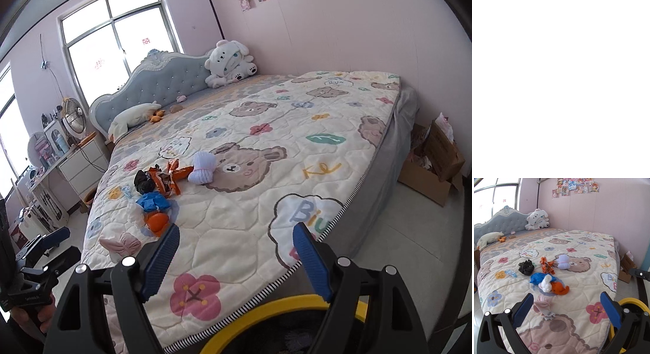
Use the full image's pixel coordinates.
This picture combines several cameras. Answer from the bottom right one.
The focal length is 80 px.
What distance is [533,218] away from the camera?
1811 millimetres

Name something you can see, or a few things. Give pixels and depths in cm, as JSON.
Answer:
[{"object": "orange wrapper", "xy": [547, 267], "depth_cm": 37.8}, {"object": "plush toy", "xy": [537, 220], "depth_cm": 188.3}, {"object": "black crumpled bag", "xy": [526, 267], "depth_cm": 35.6}, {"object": "blue bag", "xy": [538, 279], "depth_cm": 29.1}, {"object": "orange bag", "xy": [560, 289], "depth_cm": 27.3}, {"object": "pink scrap", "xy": [542, 304], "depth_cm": 19.5}]

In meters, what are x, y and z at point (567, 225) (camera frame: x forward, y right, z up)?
(1.844, 0.131, 0.982)

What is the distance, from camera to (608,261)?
1.678 ft

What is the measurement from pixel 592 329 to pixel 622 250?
1668 millimetres

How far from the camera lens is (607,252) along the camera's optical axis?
0.653 m

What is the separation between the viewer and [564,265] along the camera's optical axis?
0.397m

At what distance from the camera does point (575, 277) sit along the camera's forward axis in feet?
1.193

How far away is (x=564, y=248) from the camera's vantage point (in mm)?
694

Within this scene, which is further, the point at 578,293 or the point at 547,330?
the point at 578,293

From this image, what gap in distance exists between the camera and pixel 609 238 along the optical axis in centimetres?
123.7

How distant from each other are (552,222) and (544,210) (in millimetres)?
529

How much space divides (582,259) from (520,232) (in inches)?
69.46

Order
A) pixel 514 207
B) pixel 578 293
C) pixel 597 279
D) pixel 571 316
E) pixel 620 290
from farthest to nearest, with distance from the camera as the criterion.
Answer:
pixel 514 207 > pixel 620 290 > pixel 597 279 > pixel 578 293 > pixel 571 316

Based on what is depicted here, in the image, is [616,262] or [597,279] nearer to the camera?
[597,279]

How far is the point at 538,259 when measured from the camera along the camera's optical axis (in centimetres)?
50.6

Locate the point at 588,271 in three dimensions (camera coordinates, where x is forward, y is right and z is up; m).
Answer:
(0.402, 0.133, -0.030)

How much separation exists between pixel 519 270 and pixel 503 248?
0.681 m
